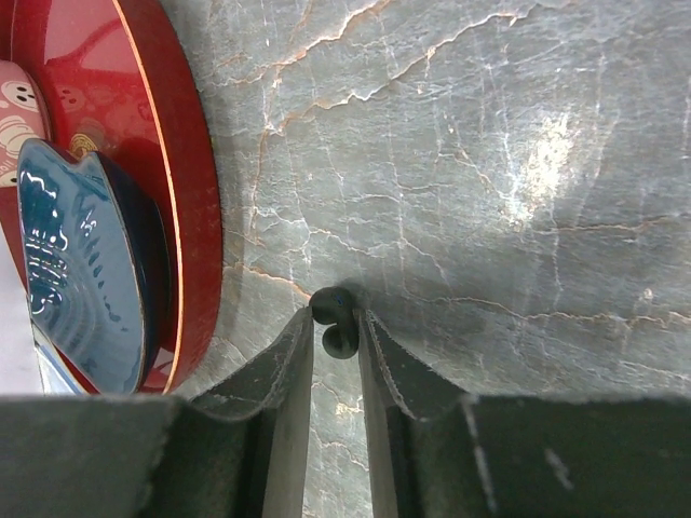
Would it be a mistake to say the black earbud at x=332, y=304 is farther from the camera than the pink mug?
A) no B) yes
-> B
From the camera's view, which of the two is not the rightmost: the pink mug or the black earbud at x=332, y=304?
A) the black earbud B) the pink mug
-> B
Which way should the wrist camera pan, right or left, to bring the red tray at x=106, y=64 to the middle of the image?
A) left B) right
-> A
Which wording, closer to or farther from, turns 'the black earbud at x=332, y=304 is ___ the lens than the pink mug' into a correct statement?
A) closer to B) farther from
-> A
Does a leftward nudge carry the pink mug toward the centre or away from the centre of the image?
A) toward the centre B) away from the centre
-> B
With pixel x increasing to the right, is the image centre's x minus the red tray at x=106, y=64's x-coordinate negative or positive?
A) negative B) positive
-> B
